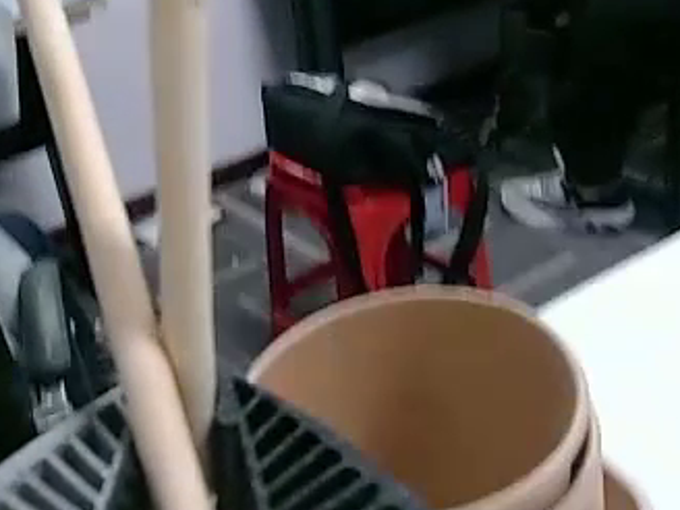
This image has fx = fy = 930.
Input: 0.15m — is the cups located at (x=436, y=405) closer than that to the camera?
Output: Nope.
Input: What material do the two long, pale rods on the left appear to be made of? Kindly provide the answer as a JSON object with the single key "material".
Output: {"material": "wood"}
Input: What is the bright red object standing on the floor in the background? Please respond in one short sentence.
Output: It is a stool.
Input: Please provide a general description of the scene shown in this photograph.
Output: The photograph shows an indoor space viewed from close behind a black, ribbed gripper, with two pale rods and a round, tan, open-topped container in the foreground. Behind them, a black bag rests on a red stool on a grey floor, and a white surface is visible on the right. A person in dark trousers and light-coloured shoes is partly visible in the background.
